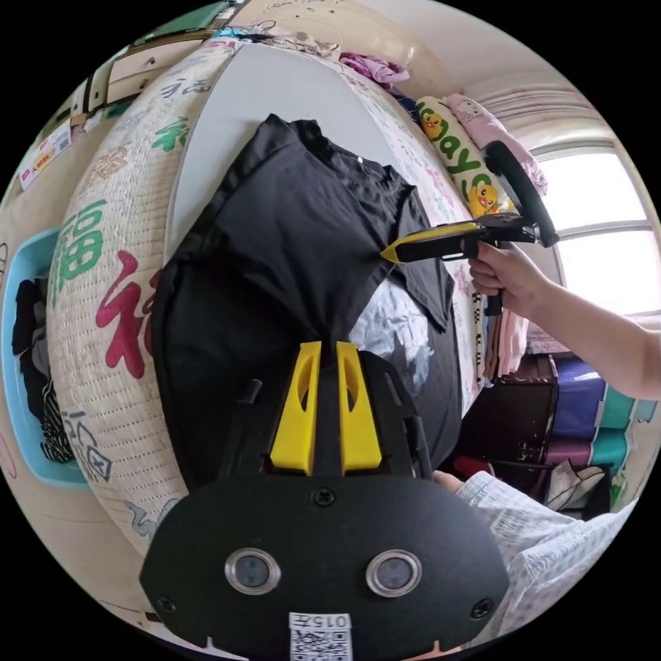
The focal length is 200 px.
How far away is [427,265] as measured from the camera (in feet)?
1.143

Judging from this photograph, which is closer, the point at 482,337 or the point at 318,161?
the point at 318,161

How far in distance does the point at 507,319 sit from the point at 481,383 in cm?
23.8

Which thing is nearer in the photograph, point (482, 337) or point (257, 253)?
point (257, 253)

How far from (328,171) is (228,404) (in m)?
0.309

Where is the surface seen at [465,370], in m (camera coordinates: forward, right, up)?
(0.477, 0.378, -0.107)

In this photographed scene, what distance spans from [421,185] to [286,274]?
1.908ft

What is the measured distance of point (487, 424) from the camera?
0.896 meters

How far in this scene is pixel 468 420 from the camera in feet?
3.325

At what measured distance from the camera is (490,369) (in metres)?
0.543

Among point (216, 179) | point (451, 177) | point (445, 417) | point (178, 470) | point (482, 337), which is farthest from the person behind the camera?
point (451, 177)

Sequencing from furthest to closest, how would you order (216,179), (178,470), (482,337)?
(482,337) → (216,179) → (178,470)

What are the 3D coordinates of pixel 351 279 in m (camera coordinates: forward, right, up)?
(0.215, 0.023, 0.056)

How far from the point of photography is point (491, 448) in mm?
840

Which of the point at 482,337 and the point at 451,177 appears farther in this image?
the point at 451,177

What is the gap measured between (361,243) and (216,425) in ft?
0.812

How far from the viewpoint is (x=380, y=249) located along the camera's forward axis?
257mm

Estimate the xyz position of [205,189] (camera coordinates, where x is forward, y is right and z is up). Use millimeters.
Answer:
(149, -125, 144)

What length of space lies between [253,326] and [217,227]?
0.090 metres

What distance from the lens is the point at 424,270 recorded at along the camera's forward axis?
0.339 metres

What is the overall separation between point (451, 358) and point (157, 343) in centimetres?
46.9

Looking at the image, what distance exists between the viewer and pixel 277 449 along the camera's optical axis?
6.1 centimetres

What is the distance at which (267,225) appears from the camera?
6.62 inches
